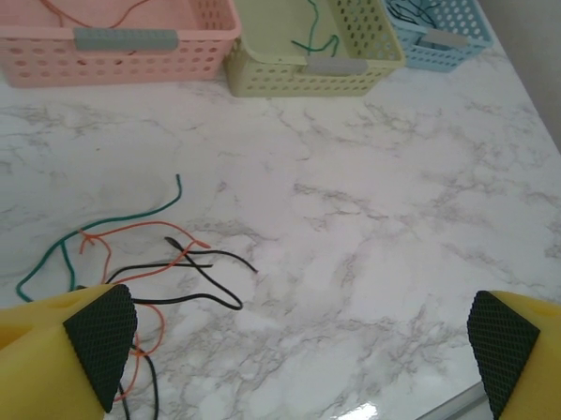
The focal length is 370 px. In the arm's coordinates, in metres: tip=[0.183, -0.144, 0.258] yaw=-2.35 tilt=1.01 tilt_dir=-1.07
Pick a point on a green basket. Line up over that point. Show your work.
Green basket: at (265, 66)
Where the gripper would land: (179, 346)
Error right in the picture ≈ 0.040 m
Error up in the picture ≈ 0.264 m
Picture right, in the arm's axes = (cos(yaw), sin(yaw)) = (cos(-2.35), sin(-2.35)) = (-0.703, -0.711)
Picture up, in the arm's axes = (-sin(yaw), cos(yaw)) = (0.711, -0.703)
Move = error right · picture right + error up · picture up = 0.040 · (-0.703, -0.711) + 0.264 · (0.711, -0.703) = (0.160, -0.214) m
Goal = tip + move = (0.183, -0.144) + (0.160, -0.214) = (0.343, -0.358) m
Length of the move = √(0.160² + (-0.214)²) = 0.267 m
Lined up to begin with (within 0.02 m)? 0.267 ≥ 0.02, so no
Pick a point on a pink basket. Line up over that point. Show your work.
Pink basket: at (178, 37)
Where the gripper would land: (179, 346)
Error right in the picture ≈ -0.047 m
Error up in the picture ≈ 0.244 m
Picture right, in the arm's axes = (cos(yaw), sin(yaw)) = (cos(-2.35), sin(-2.35)) = (-0.703, -0.711)
Picture up, in the arm's axes = (-sin(yaw), cos(yaw)) = (0.711, -0.703)
Move = error right · picture right + error up · picture up = -0.047 · (-0.703, -0.711) + 0.244 · (0.711, -0.703) = (0.207, -0.138) m
Goal = tip + move = (0.183, -0.144) + (0.207, -0.138) = (0.390, -0.282) m
Length of the move = √(0.207² + (-0.138)²) = 0.249 m
Lined up to begin with (within 0.02 m)? 0.249 ≥ 0.02, so no
